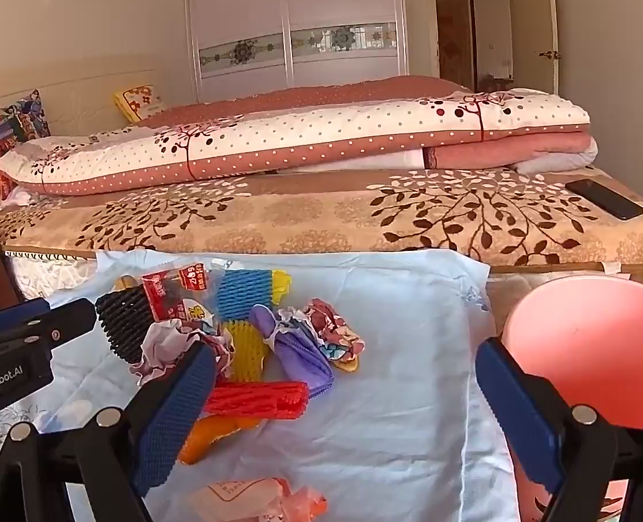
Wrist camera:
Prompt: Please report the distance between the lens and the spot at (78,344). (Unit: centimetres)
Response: 32.9 cm from the camera.

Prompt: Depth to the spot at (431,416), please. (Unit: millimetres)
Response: That's 229 mm.

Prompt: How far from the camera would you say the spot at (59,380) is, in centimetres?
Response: Approximately 27.7 cm.

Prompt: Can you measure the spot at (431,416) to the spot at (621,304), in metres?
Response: Roughly 0.239 m in a straight line.

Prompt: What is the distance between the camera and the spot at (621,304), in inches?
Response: The spot at (621,304) sits about 10.5 in away.

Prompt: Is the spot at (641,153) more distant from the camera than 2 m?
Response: Nope.

